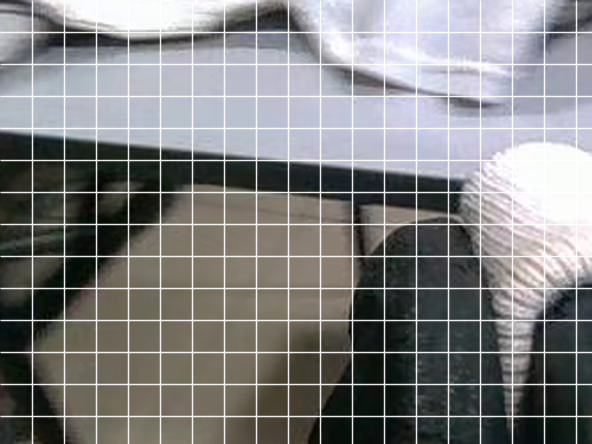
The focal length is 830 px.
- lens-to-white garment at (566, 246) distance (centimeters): 7.2
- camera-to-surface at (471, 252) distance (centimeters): 8.0
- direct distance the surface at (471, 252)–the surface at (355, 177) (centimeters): 21.6
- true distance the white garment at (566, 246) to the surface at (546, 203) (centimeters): 0.7
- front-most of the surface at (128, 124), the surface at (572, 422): surface at (572, 422)
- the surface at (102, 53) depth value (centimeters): 40.7
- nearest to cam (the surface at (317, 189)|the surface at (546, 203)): surface at (546, 203)
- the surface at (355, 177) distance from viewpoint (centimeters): 29.5
